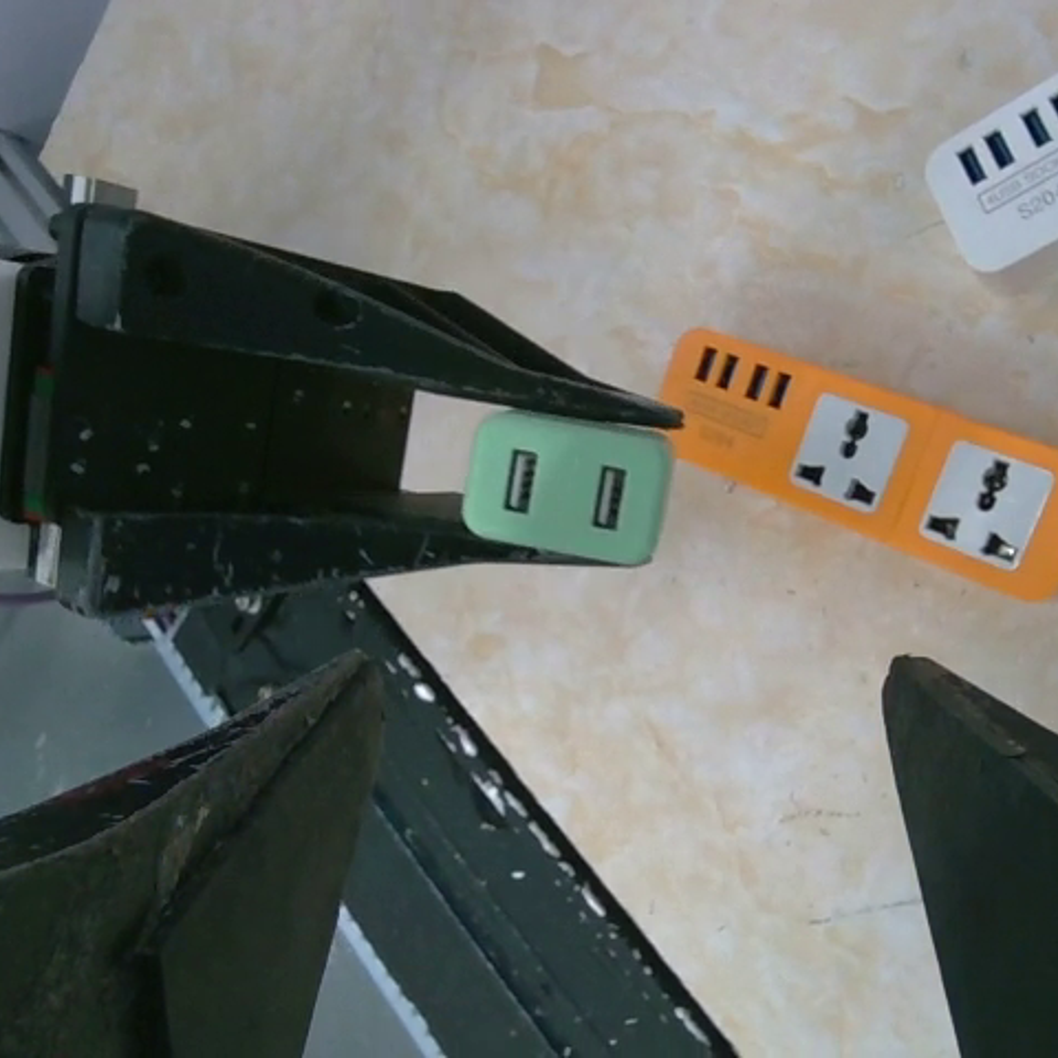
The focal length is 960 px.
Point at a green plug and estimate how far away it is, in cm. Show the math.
Position in the image: (569, 479)
Endpoints: (471, 468), (664, 503)
Size in the image = √((664 − 471)² + (503 − 468)²) = 196 px
Physical size ≈ 3.9 cm
Depth = focal length × physical size / size in the image = 960 × 3.9 / 196 = 19.1 cm
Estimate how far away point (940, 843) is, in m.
0.122
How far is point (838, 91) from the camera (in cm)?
36.2
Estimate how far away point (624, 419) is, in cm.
21.7
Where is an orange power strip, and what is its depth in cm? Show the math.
Position in the image: (926, 479)
Endpoints: (851, 528), (899, 395)
Size in the image = √((899 − 851)² + (528 − 395)²) = 141 px
Physical size ≈ 4.7 cm
Depth = focal length × physical size / size in the image = 960 × 4.7 / 141 = 32.0 cm
